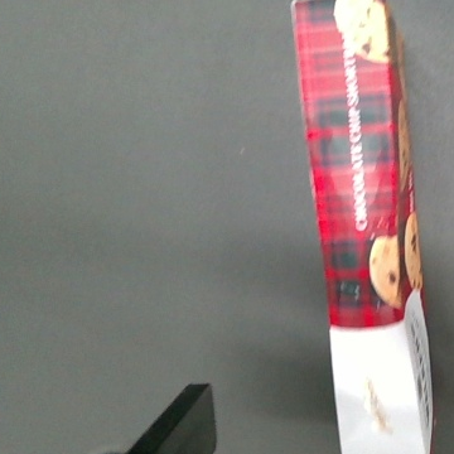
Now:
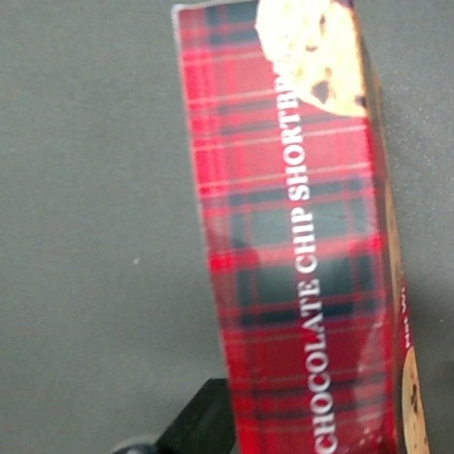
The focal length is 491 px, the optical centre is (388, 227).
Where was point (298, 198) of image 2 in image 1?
[352, 104]
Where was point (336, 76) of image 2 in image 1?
[374, 41]
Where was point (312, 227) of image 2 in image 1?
[358, 119]
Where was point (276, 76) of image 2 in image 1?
[344, 41]
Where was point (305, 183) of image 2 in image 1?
[356, 96]
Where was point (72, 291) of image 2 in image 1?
[202, 169]
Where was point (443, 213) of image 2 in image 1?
[440, 129]
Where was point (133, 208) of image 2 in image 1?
[240, 117]
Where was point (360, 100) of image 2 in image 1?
[385, 54]
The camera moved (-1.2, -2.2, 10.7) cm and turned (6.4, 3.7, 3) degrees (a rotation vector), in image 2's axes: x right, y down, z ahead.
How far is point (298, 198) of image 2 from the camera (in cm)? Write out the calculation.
In image 1: (352, 104)
Lens distortion: small
Corrected for the turn = (352, 104) rotated by (-6.4, -3.7, -3) degrees = (316, 163)
Disparity in y = 163 - 198 = -35 px
Pixels from centre = 163 - 227 = -64 px
Depth = (focal length * move down - pixels from centre * move ahead) / disparity = (491 * (-2.2) - (-64) * 10.7) / (-35) = (-1080.2 - (-684.8)) / (-35) = -395.4 / (-35) = 11.3 cm
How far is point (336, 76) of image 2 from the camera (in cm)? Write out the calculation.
In image 1: (374, 41)
Lens distortion: small
Corrected for the turn = (374, 41) rotated by (-6.4, -3.7, -3) degrees = (335, 102)
Disparity in y = 102 - 76 = 26 px
Pixels from centre = 102 - 227 = -125 px
Depth = (focal length * move down - pixels from centre * move ahead) / disparity = (491 * (-2.2) - (-125) * 10.7) / 26 = (-1080.2 - (-1337.5)) / 26 = 257.3 / 26 = 9.9 cm
